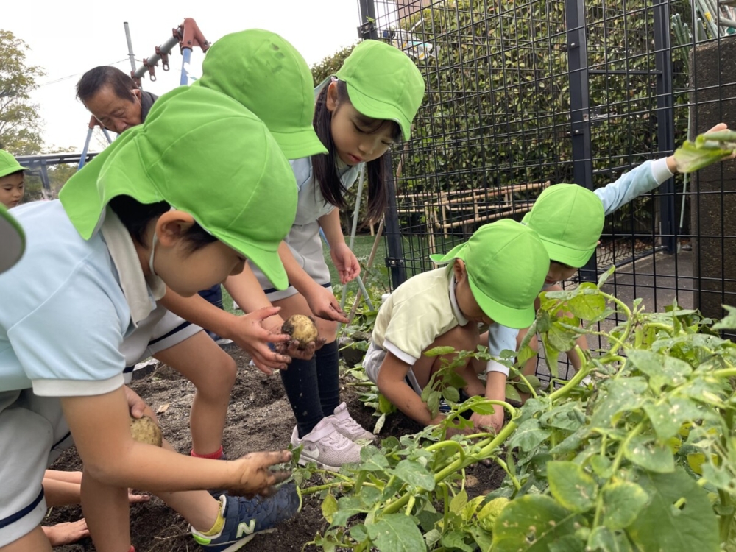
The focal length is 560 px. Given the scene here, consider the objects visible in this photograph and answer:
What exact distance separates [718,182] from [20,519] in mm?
2437

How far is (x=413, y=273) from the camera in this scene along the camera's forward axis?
297 centimetres

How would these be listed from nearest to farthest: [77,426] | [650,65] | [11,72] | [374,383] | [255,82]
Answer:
[77,426], [255,82], [374,383], [650,65], [11,72]

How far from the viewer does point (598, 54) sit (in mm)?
3895

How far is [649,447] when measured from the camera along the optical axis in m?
0.47

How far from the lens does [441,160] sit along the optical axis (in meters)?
4.08

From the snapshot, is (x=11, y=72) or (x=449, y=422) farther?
(x=11, y=72)

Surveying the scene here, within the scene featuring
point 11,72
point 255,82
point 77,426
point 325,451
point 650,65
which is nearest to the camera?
point 77,426

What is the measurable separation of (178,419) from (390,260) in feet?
4.51

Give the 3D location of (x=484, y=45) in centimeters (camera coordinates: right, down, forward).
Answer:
(59, -117, 284)

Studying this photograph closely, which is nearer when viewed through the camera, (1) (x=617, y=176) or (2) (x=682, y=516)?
(2) (x=682, y=516)

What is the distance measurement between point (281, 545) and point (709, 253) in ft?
6.39

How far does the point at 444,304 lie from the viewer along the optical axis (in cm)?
158

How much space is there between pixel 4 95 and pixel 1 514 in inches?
325

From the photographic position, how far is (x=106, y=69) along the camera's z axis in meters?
2.52

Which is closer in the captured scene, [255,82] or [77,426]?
[77,426]

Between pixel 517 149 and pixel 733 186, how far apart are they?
2.12 metres

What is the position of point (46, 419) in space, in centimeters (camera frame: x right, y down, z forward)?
(-59, 26, 102)

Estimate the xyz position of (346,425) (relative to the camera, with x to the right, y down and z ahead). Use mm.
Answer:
(-67, 461, 1727)

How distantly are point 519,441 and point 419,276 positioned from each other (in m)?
1.01

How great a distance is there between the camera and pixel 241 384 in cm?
229

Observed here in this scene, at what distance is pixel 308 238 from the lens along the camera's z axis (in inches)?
69.7

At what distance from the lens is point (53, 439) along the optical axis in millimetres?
1054
